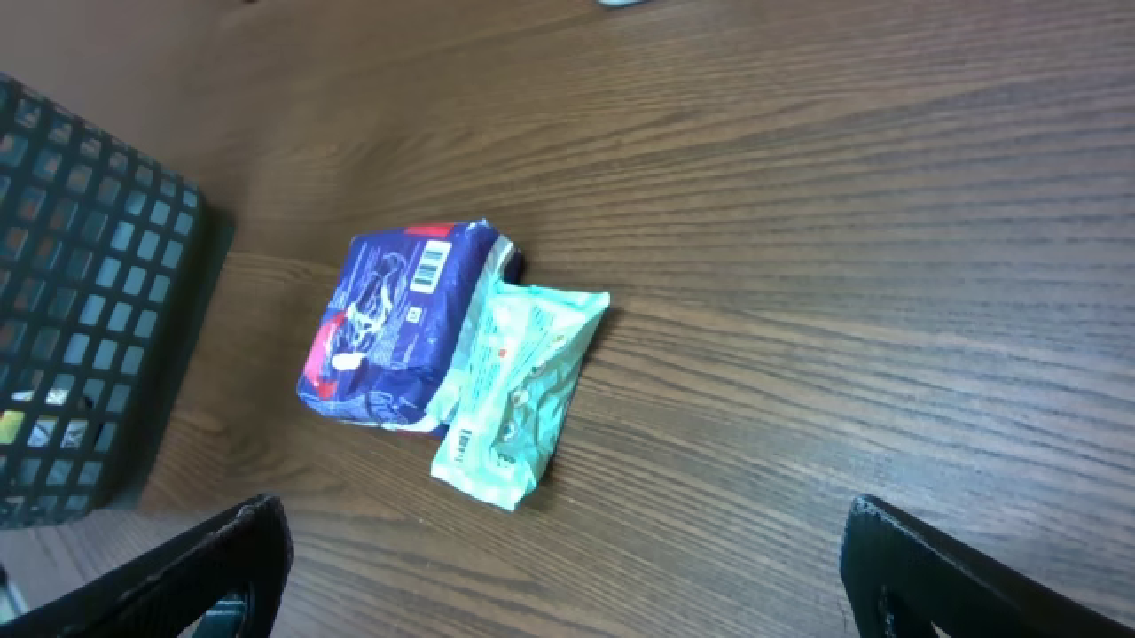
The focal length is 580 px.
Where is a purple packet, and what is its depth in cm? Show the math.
Position in the image: (387, 357)
Edges: (370, 423), (448, 223)
Size in pixels = sqrt((448 - 370)^2 + (423 - 223)^2) = 215 px
Physical size ≈ 12.8 cm
Depth = focal length * physical size / size in pixels = 580 * 12.8 / 215 = 34.5 cm
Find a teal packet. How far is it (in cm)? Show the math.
Position in the image: (538, 325)
Edges: (474, 497), (552, 290)
Size in pixels = sqrt((552 - 474)^2 + (497 - 290)^2) = 221 px
Physical size ≈ 12.1 cm
Depth = focal length * physical size / size in pixels = 580 * 12.1 / 221 = 31.8 cm
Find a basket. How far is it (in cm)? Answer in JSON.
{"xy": [112, 247], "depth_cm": 52.6}
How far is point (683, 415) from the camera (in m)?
0.289
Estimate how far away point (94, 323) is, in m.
0.517
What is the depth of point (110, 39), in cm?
104.0
